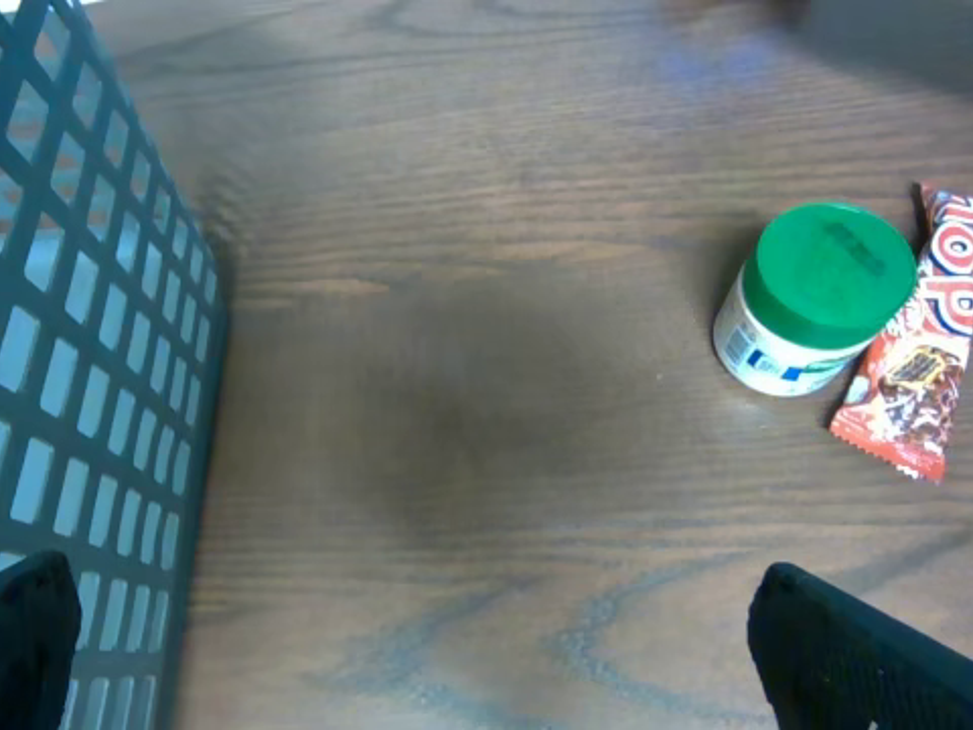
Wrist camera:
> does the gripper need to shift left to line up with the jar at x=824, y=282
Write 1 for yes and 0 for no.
0
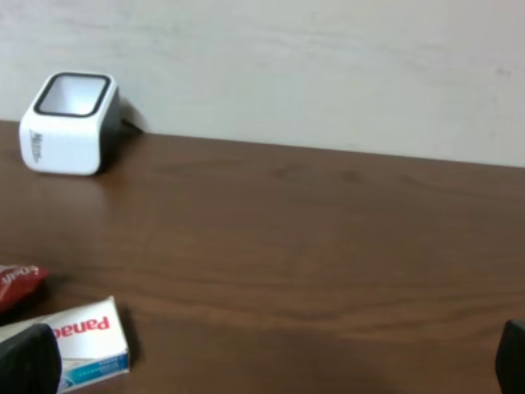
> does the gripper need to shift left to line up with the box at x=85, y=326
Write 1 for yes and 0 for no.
1
